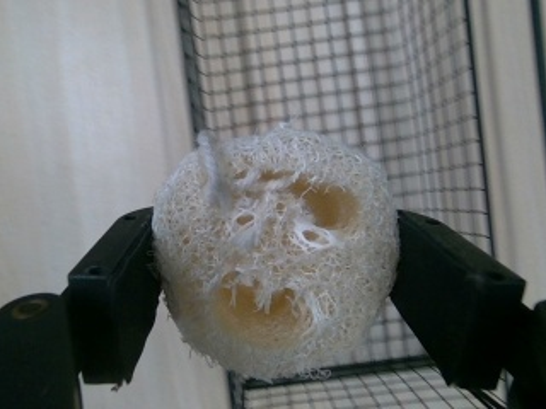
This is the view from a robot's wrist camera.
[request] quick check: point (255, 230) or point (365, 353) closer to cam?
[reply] point (255, 230)
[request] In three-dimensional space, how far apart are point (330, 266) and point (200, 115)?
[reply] 21.3 cm
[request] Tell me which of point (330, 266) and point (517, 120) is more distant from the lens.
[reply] point (517, 120)
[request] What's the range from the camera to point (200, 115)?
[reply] 26.3 cm
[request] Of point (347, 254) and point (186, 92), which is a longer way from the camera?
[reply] point (186, 92)
